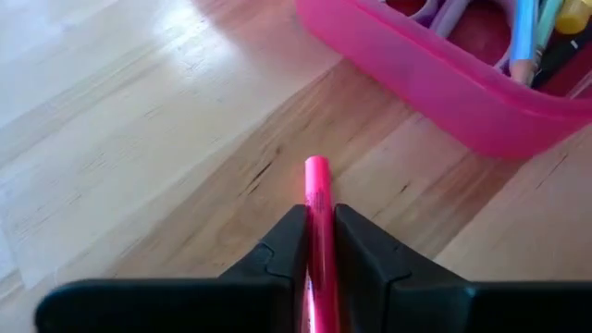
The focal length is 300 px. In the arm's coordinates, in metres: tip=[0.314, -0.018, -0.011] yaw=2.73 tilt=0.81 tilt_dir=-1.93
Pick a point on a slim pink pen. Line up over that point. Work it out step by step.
Slim pink pen: pixel (318, 230)
Spot straight below the gripper: (325, 220)
Offset right in the image ~ -0.003 m
Offset up in the image ~ -0.007 m
Image right, in the arm's axes = (cos(yaw), sin(yaw)) = (cos(2.73), sin(2.73)) = (-0.916, 0.400)
Image up, in the arm's axes = (-sin(yaw), cos(yaw)) = (-0.400, -0.916)
Move = offset right * image right + offset up * image up = -0.003 * (-0.916, 0.400) + (-0.007) * (-0.400, -0.916) = (0.006, 0.005) m
Goal = tip + move = (0.314, -0.018) + (0.006, 0.005) = (0.320, -0.013) m
Distance to move = sqrt(0.006**2 + 0.005**2) = 0.008 m
Lined up before the move (within 0.02 m)? 0.008 < 0.02, so yes
